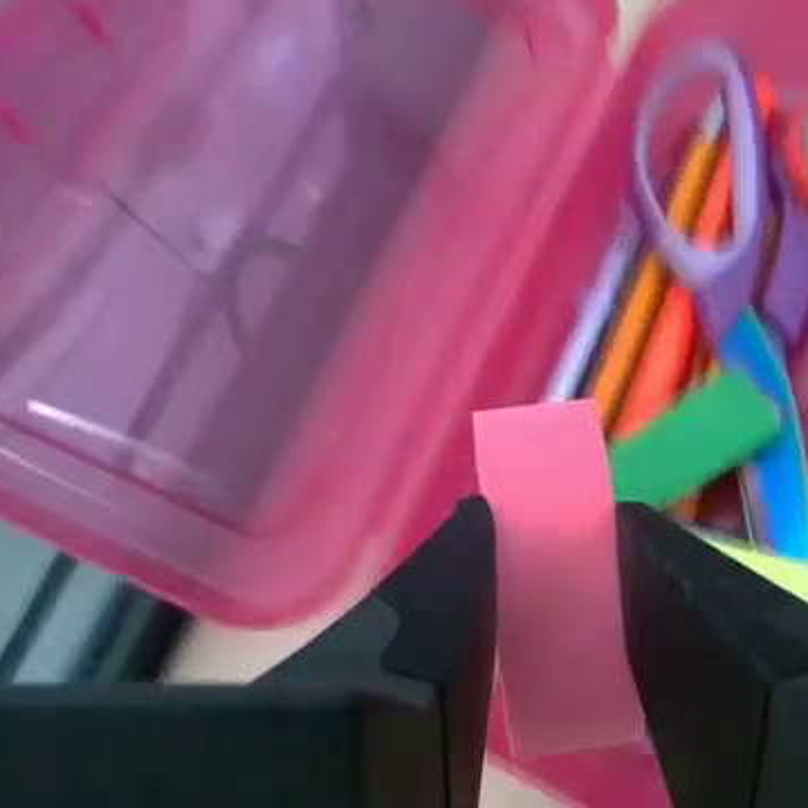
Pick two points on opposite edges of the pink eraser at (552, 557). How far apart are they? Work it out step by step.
Actual span ≈ 4.7 cm
Endpoints: (532, 407), (578, 747)
Span in pixels = √((578 - 532)² + (747 - 407)²) = 343 px
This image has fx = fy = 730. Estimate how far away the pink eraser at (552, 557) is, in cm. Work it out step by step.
Distance = focal length × actual span / span in pixels = 730 × 4.7 / 343 = 10.0 cm
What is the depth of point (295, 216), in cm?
26.1
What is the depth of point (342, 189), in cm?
26.4
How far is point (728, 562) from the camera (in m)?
0.083
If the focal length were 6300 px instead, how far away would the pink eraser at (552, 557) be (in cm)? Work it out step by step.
Distance = focal length × actual span / span in pixels = 6300 × 4.7 / 343 = 86.3 cm
